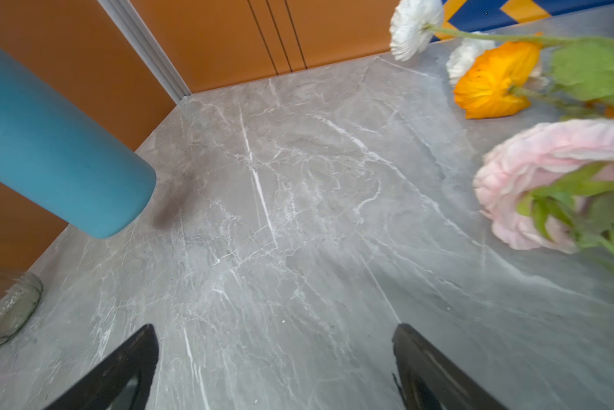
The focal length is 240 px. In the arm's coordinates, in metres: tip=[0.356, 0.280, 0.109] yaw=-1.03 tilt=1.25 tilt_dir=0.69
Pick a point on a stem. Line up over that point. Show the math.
Stem: at (549, 41)
Where the gripper would land: (333, 376)
Offset right in the picture: about 0.209 m
Offset up in the picture: about 0.169 m
Picture right, in the arm's axes = (cos(yaw), sin(yaw)) = (cos(-1.03), sin(-1.03)) = (0.515, -0.857)
Picture up, in the arm's axes = (-sin(yaw), cos(yaw)) = (0.857, 0.515)
Move = offset right * picture right + offset up * picture up = 0.209 * (0.515, -0.857) + 0.169 * (0.857, 0.515) = (0.252, -0.092) m
Goal = tip + move = (0.356, 0.280) + (0.252, -0.092) = (0.608, 0.188) m
Length of the move = sqrt(0.252^2 + (-0.092)^2) = 0.268 m
Already lined up (within 0.02 m)? 0.268 >= 0.02, so no
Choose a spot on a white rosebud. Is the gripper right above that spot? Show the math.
White rosebud: at (419, 10)
Where the gripper would land: (333, 376)
Offset right in the picture: about 0.160 m
Offset up in the picture: about 0.271 m
Picture right, in the arm's axes = (cos(yaw), sin(yaw)) = (cos(-1.03), sin(-1.03)) = (0.515, -0.857)
Picture up, in the arm's axes = (-sin(yaw), cos(yaw)) = (0.857, 0.515)
Move = offset right * picture right + offset up * picture up = 0.160 * (0.515, -0.857) + 0.271 * (0.857, 0.515) = (0.315, 0.002) m
Goal = tip + move = (0.356, 0.280) + (0.315, 0.002) = (0.671, 0.282) m
Length of the move = sqrt(0.315^2 + 0.002^2) = 0.315 m
Lined up (within 0.02 m)? 0.315 >= 0.02, so no
